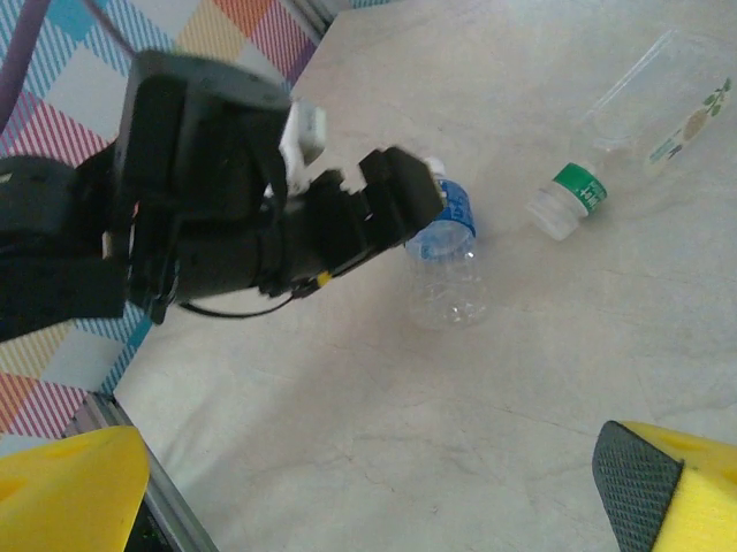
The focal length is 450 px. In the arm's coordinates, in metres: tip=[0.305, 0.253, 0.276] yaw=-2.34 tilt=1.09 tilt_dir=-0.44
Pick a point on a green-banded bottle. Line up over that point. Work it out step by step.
Green-banded bottle: pixel (628, 131)
Going straight down, the gripper lands at: (590, 511)
Offset right in the picture ≈ 0.091 m
Offset up in the picture ≈ 0.233 m
Picture right, in the arm's axes = (cos(yaw), sin(yaw)) = (cos(-2.34), sin(-2.34)) = (-0.696, -0.718)
Picture up, in the arm's axes = (-sin(yaw), cos(yaw)) = (0.718, -0.696)
Move = offset right × picture right + offset up × picture up = 0.091 × (-0.696, -0.718) + 0.233 × (0.718, -0.696) = (0.104, -0.228) m
Target = tip + move = (0.305, 0.253) + (0.104, -0.228) = (0.409, 0.025) m
Distance to move = √(0.104² + (-0.228)²) = 0.251 m
Lined up already (within 0.02 m)? 0.251 ≥ 0.02, so no
